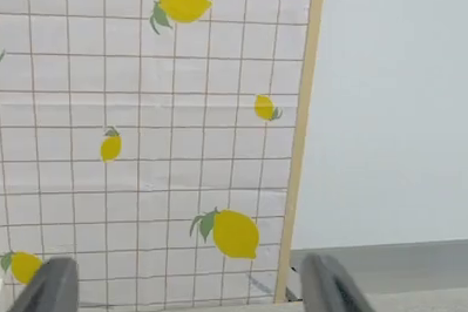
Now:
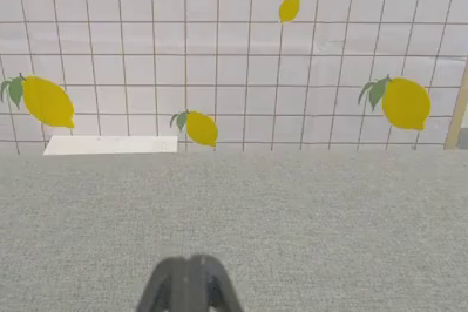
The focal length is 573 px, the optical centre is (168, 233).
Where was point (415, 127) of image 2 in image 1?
[248, 256]
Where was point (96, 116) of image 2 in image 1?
out of view
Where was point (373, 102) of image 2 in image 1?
[204, 234]
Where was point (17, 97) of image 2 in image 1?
out of view
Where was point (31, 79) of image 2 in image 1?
out of view
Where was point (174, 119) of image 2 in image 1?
out of view
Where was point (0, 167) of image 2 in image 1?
out of view
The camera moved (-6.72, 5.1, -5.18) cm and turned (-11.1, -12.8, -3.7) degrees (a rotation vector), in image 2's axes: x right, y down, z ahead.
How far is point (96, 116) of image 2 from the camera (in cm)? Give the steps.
Match in image 1: out of view, so can't triangulate
Estimated depth ~ 96.0 cm
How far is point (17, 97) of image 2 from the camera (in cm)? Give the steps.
Match in image 1: out of view, so can't triangulate
Estimated depth ~ 94.6 cm
